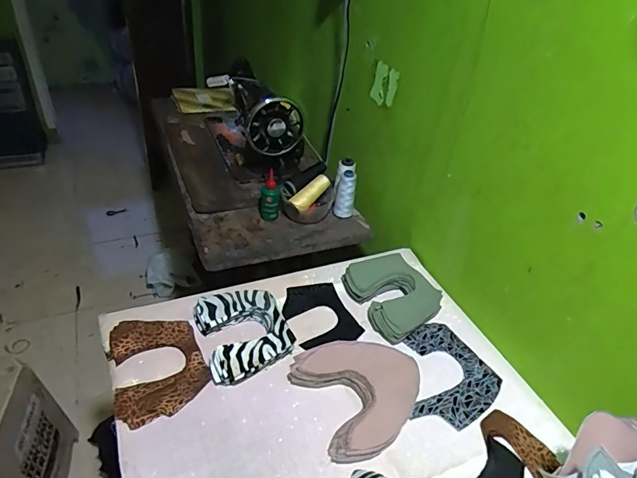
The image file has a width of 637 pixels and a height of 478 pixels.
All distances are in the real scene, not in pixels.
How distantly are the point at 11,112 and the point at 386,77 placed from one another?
6.758 feet

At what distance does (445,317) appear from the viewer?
799 millimetres

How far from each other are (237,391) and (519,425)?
42.0cm

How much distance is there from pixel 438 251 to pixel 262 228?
0.385 m

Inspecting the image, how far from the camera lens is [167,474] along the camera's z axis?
553 mm

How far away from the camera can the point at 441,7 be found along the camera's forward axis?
74.5 centimetres

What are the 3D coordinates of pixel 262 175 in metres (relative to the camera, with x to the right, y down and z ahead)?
(-0.136, -0.154, 1.071)

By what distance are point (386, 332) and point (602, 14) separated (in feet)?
1.723

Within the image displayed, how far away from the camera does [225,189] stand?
3.414ft

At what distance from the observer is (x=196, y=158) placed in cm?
113.5

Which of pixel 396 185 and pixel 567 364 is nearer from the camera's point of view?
pixel 567 364

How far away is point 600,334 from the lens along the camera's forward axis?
22.81 inches

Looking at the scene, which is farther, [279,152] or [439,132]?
[279,152]

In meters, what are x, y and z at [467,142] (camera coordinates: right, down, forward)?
(0.253, -0.164, 0.745)

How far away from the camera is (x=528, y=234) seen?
2.159ft

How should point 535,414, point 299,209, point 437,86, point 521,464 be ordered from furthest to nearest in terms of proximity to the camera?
point 299,209
point 437,86
point 535,414
point 521,464

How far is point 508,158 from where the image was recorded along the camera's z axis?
0.673 metres

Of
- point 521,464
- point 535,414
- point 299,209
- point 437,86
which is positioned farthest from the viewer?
point 299,209

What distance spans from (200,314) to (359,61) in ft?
2.082

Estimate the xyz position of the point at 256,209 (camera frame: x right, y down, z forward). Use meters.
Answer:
(-0.142, -0.068, 1.010)

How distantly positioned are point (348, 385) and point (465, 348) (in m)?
0.227

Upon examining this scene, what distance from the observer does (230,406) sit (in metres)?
0.631

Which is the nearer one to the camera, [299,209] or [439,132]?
[439,132]
